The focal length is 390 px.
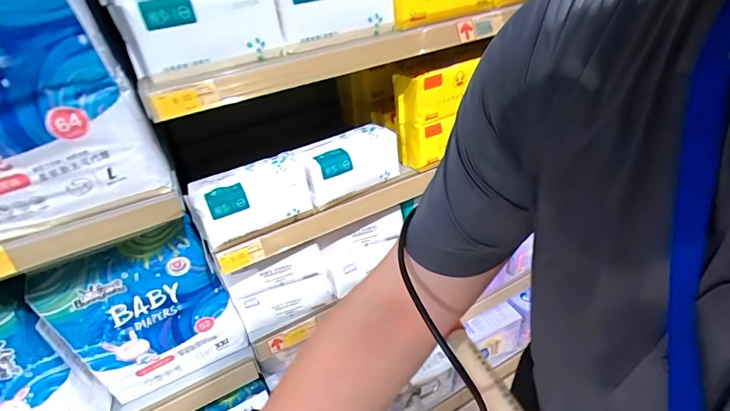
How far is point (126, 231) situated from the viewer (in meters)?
0.591

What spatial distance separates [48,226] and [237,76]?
342mm

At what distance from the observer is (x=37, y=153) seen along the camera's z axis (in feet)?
1.639

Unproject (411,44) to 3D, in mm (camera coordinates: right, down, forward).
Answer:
(81, -283, 679)

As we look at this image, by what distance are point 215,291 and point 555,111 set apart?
758 mm

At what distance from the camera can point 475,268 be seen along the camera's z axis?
0.286 meters

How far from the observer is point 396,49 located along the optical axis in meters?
0.674

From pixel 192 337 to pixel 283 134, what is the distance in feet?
1.824

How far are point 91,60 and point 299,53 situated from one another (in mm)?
278

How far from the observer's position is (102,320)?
711 mm

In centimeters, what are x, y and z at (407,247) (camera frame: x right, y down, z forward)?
(3.3, 3.2, 30.1)

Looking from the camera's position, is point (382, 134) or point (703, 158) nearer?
point (703, 158)

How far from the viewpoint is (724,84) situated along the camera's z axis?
148 mm

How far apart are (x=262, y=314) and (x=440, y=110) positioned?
0.585m

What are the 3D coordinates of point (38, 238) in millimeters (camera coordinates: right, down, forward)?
(-462, 47, 547)

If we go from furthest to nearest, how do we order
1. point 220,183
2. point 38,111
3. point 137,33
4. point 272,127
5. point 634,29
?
point 272,127, point 220,183, point 137,33, point 38,111, point 634,29

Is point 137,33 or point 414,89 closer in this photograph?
point 137,33

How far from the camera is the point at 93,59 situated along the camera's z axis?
493mm

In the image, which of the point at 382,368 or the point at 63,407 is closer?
the point at 382,368

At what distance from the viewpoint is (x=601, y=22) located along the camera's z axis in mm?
196

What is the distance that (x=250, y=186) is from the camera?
0.692 meters

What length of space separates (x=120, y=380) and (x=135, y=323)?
14.6cm

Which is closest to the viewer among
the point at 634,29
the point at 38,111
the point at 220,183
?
the point at 634,29
